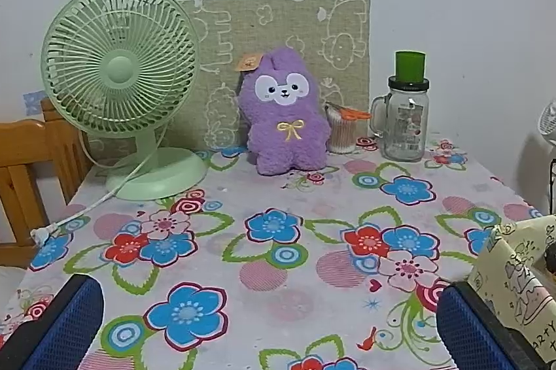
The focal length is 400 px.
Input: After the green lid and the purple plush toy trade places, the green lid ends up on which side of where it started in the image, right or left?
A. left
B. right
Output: A
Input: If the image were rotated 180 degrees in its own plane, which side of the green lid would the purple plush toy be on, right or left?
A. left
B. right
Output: B
